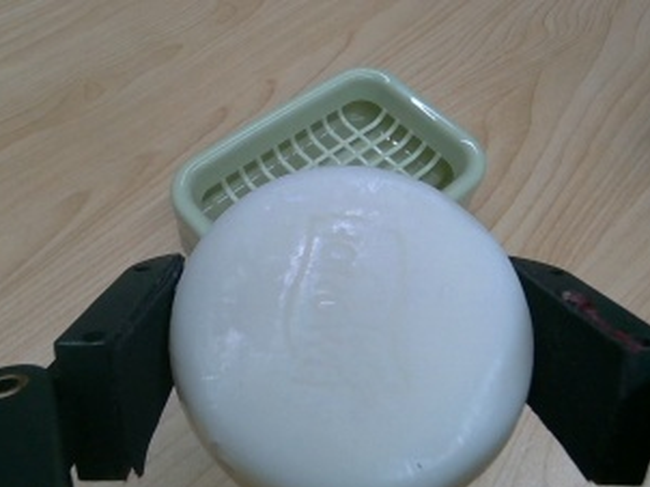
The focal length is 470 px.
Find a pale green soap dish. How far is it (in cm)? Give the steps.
Pixel: (334, 141)
Edge pixels: (172, 179), (460, 127)
Apparent span = sqrt((460 - 172)^2 + (179 - 127)^2) = 293 px
Physical span ≈ 12.6 cm
Depth = focal length * physical span / apparent span = 470 * 12.6 / 293 = 20.2 cm
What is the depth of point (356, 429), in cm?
6.8
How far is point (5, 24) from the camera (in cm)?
27.5
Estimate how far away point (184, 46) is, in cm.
27.2
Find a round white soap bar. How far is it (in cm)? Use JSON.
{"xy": [349, 337], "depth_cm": 7.3}
